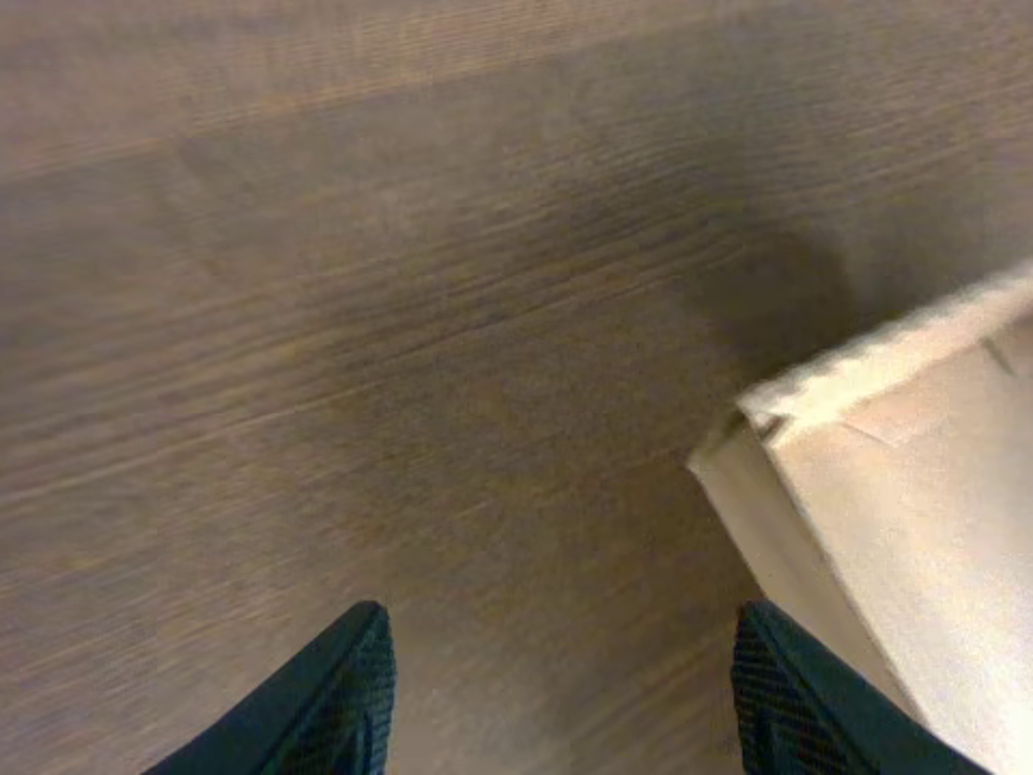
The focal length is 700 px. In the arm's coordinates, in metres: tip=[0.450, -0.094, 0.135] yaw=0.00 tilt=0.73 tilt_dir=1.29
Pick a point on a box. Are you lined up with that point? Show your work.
Box: pixel (980, 483)
Spot straight below the gripper: (462, 590)
Offset right in the picture: about 0.138 m
Offset up in the picture: about 0.033 m
Picture right, in the arm's axes = (cos(yaw), sin(yaw)) = (cos(0.00), sin(0.00)) = (1.000, 0.000)
Picture up, in the arm's axes = (-sin(yaw), cos(yaw)) = (0.000, 1.000)
Move = offset right * picture right + offset up * picture up = 0.138 * (1.000, 0.000) + 0.033 * (0.000, 1.000) = (0.138, 0.033) m
Target = tip + move = (0.450, -0.094) + (0.138, 0.033) = (0.588, -0.061) m
Distance to move = sqrt(0.138^2 + 0.033^2) = 0.142 m
Lined up (within 0.02 m)? 0.142 >= 0.02, so no
